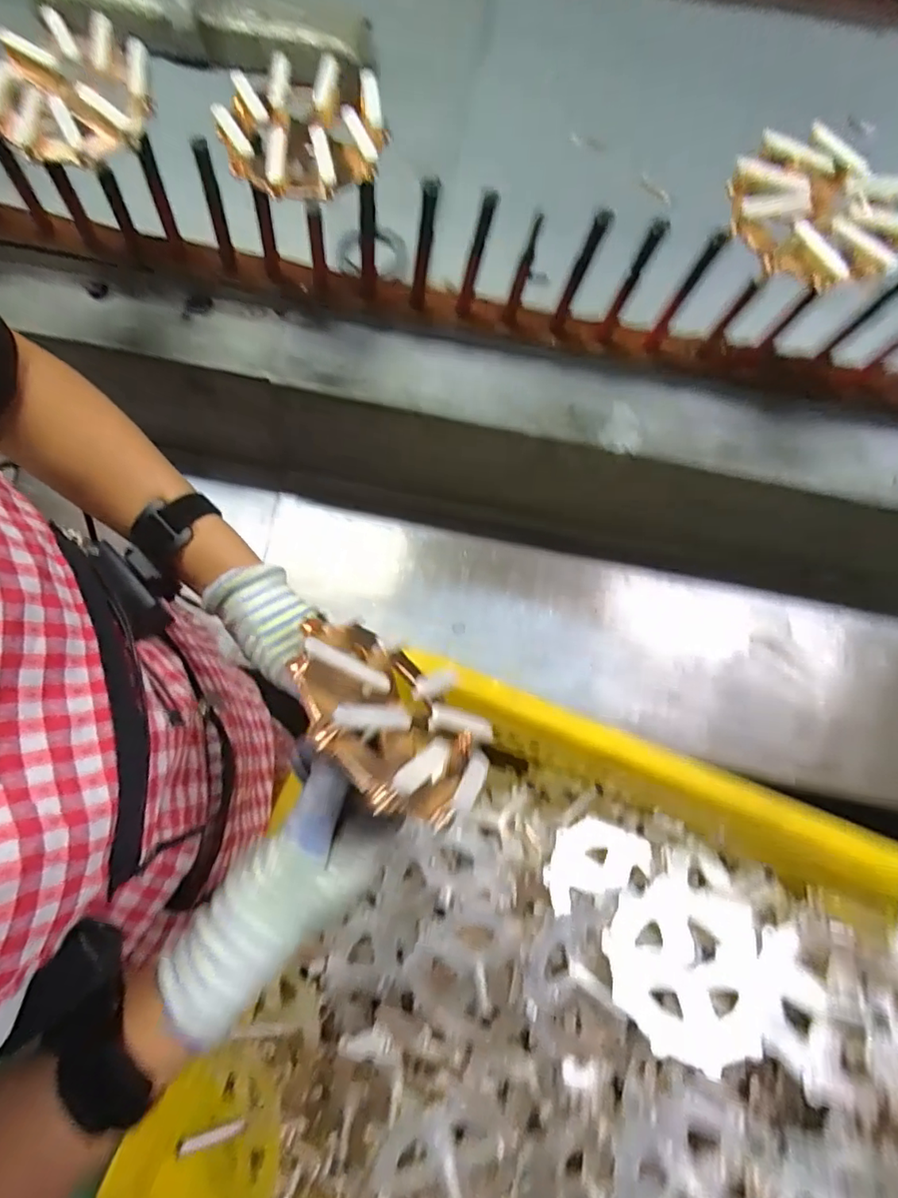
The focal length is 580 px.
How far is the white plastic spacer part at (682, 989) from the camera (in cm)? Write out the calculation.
Edge pixels: (683, 878), (683, 1065)
True size ~ 17.0 cm
Size in the image = 1065 - 878 = 187 px
Distance from the camera = focal length * true size / size in the image = 580 * 17.0 / 187 = 52.7 cm
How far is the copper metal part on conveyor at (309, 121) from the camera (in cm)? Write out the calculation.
Edge pixels: (215, 130), (387, 131)
True size ~ 14.4 cm
Size in the image = sqrt((387 - 215)**2 + (131 - 130)**2) = 172 px
Distance from the camera = focal length * true size / size in the image = 580 * 14.4 / 172 = 48.6 cm
